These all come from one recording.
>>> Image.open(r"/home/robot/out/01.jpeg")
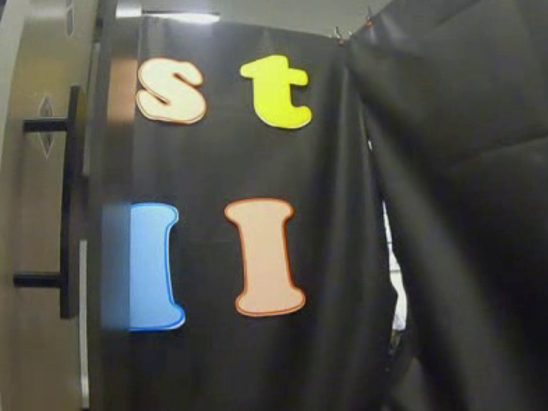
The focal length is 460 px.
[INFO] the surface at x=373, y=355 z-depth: 105.2 centimeters.
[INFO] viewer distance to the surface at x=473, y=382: 76.1 centimeters.
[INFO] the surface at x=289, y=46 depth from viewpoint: 131.4 centimeters.
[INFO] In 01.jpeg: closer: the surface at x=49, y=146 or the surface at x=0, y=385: The surface at x=0, y=385.
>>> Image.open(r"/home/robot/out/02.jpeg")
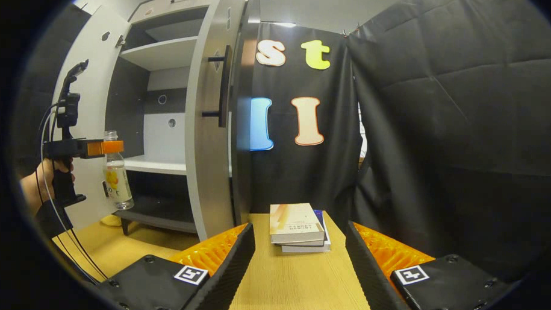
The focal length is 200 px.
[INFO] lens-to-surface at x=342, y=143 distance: 108.5 centimeters.
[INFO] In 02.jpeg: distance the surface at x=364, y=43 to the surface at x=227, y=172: 112.8 centimeters.
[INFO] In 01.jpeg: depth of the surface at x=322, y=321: 105.0 centimeters.
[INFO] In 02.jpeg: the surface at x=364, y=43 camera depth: 89.0 centimeters.
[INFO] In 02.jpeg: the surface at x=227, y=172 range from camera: 49.2 centimeters.
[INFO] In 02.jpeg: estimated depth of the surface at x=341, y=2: 102.4 centimeters.
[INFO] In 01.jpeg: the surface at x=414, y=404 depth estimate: 93.7 centimeters.
